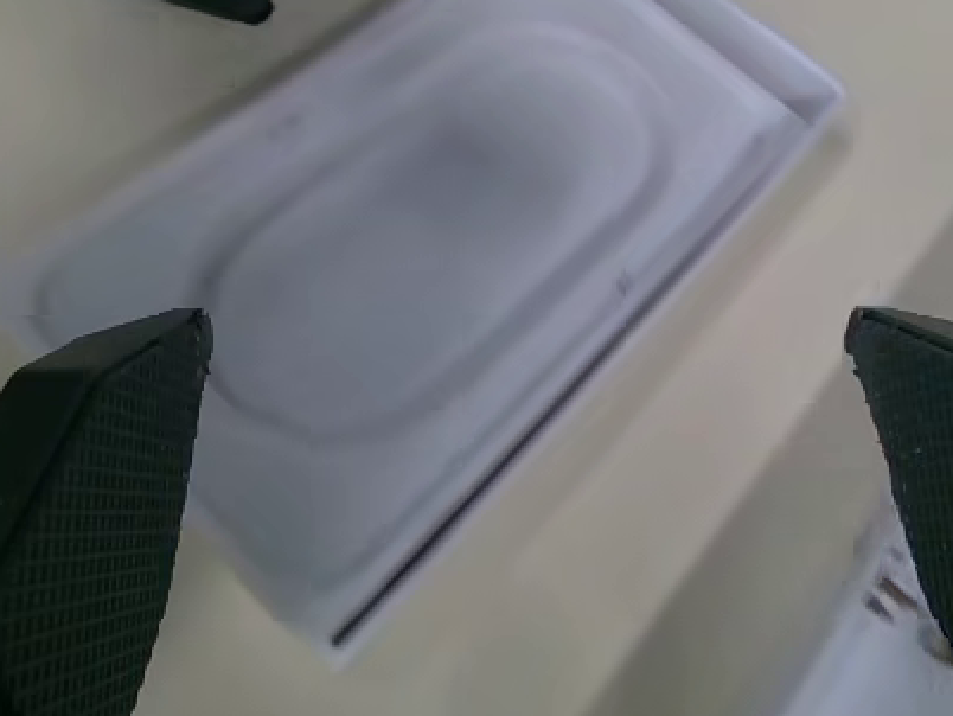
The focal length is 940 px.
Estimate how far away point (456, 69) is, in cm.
22.4
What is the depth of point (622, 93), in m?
0.226
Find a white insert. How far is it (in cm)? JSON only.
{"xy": [418, 235], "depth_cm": 20.2}
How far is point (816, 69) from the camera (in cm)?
23.5
